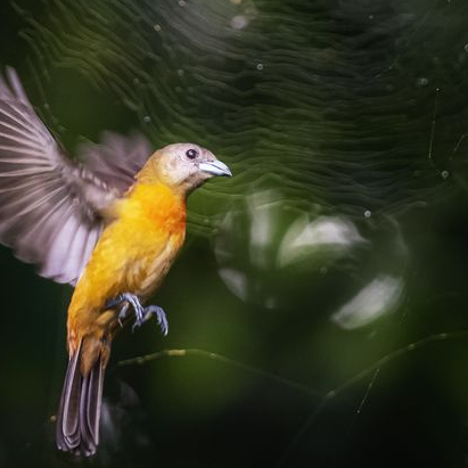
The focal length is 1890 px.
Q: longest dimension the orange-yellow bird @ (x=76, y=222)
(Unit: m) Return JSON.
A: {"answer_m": 0.162}
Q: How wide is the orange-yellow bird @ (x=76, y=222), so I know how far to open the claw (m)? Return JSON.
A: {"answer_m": 0.099}
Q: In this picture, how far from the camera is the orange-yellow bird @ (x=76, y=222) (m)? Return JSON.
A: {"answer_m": 0.786}
